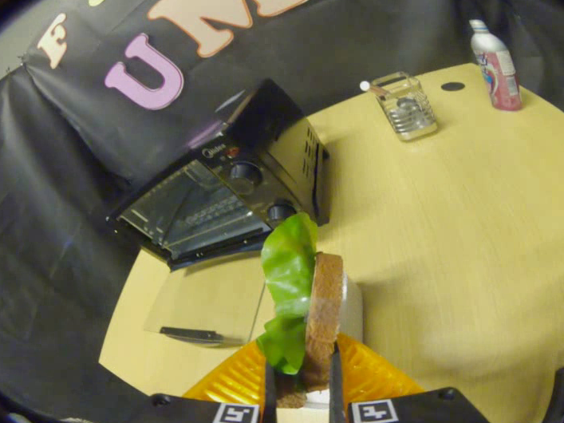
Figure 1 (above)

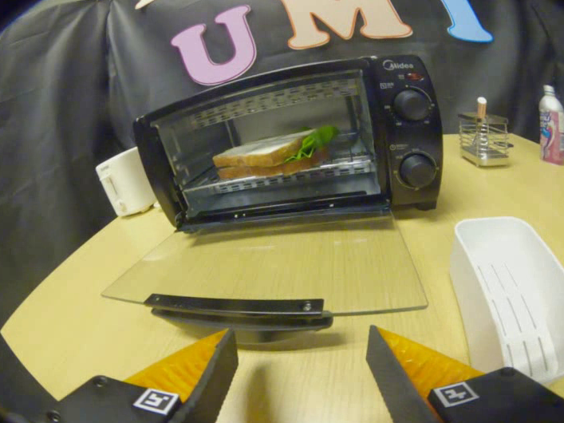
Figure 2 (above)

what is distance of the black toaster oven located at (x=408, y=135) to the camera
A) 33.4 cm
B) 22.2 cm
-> B
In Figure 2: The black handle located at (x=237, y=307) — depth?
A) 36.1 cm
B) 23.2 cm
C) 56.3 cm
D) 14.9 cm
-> D
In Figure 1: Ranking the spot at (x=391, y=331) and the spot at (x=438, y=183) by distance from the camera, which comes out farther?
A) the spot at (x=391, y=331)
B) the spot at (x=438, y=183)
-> B
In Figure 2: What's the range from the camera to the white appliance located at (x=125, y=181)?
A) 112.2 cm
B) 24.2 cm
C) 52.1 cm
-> C
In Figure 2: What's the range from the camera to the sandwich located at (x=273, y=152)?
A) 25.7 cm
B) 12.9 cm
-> A
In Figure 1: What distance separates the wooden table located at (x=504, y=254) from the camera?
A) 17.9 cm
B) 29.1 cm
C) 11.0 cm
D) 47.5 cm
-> A
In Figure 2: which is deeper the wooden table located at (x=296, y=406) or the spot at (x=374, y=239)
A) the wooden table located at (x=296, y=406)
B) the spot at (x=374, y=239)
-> B
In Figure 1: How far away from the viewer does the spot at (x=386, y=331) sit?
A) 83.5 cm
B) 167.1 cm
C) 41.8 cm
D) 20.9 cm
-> D
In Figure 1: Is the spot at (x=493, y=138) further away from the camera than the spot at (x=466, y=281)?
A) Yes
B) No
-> A
